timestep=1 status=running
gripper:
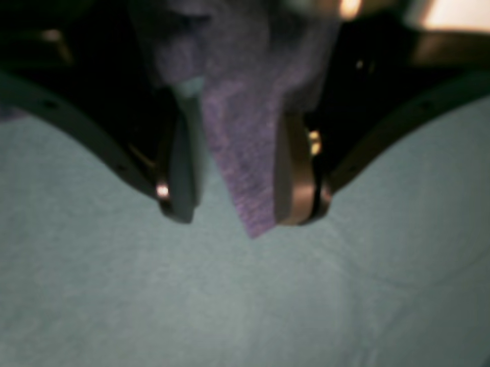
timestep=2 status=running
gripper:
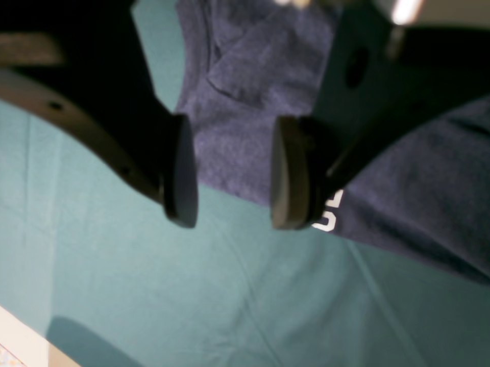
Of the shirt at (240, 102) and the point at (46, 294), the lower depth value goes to the shirt at (240, 102).
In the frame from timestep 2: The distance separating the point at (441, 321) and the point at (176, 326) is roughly 31.2 cm.
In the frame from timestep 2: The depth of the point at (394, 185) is 22.8 cm.
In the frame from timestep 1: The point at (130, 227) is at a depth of 11.3 cm.
